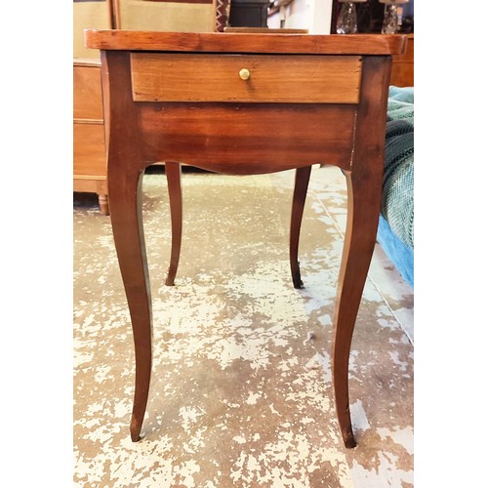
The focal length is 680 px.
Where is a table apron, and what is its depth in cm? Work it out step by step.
Position in the image: (246, 136)
Edges: (139, 132), (353, 136)
Size in the image = sqrt((353 - 139)^2 + (136 - 132)^2) = 214 px
Real size ≈ 35.3 cm
Depth = focal length * real size / size in the image = 680 * 35.3 / 214 = 112.2 cm
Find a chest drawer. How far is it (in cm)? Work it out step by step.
Position in the image: (246, 78)
Edges: (133, 76), (359, 80)
Size in the image = sqrt((359 - 133)^2 + (80 - 76)^2) = 226 px
Real size ≈ 36.0 cm
Depth = focal length * real size / size in the image = 680 * 36.0 / 226 = 108.3 cm
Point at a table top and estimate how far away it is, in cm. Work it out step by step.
Position in the image: (246, 41)
Edges: (85, 41), (404, 44)
Size in the image = sqrt((404 - 85)^2 + (44 - 41)^2) = 319 px
Real size ≈ 49.6 cm
Depth = focal length * real size / size in the image = 680 * 49.6 / 319 = 105.7 cm
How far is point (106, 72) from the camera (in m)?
1.080
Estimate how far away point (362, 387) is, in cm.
146.0
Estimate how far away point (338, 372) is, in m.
1.284
